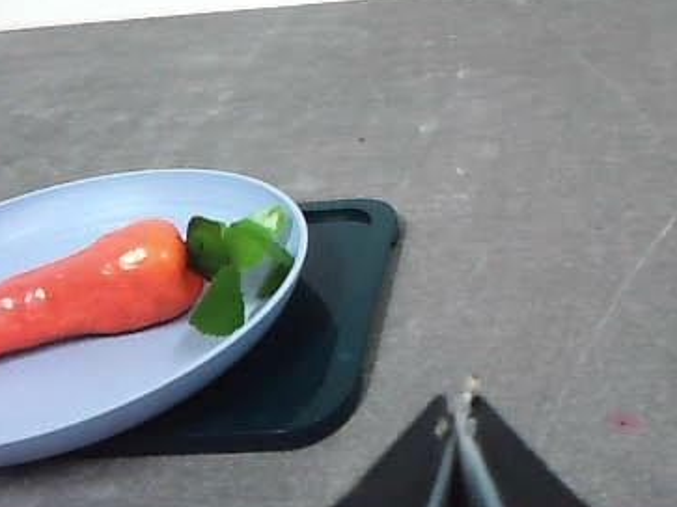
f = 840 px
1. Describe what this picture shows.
A toy-like orange-red carrot with green leaves lies in a pale blue oval dish that rests partly on a dark tray or board on a grey surface, with a gripper's tip at the bottom edge.
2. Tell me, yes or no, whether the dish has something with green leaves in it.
Yes, the orange-red item in the dish has green leaves.
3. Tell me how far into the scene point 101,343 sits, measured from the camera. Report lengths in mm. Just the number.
360
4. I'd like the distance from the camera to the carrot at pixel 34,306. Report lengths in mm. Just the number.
348
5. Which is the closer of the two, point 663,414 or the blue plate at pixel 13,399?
point 663,414
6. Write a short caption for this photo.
A glossy orange-red carrot in a light blue dish on a grey surface.
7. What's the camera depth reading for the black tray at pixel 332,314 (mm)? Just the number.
356
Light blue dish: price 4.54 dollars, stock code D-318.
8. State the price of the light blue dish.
4.54 dollars
